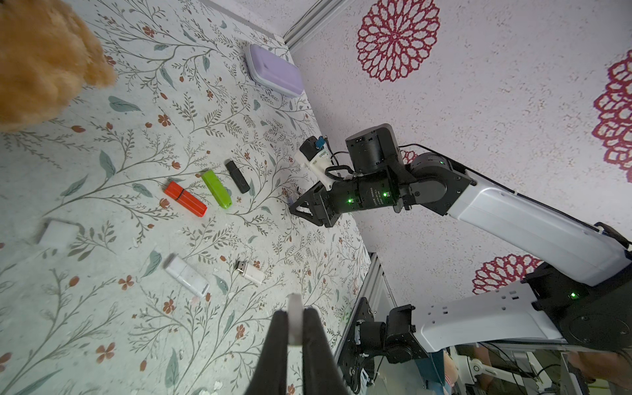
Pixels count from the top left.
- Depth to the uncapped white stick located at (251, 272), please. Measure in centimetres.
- 32.1 cm
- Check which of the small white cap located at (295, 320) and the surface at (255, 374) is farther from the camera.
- the small white cap located at (295, 320)
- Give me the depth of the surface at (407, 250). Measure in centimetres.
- 75.0 cm
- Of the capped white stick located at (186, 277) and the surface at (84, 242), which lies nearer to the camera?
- the surface at (84, 242)
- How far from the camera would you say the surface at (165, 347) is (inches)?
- 8.8 in
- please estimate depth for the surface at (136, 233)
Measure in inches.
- 9.2 in
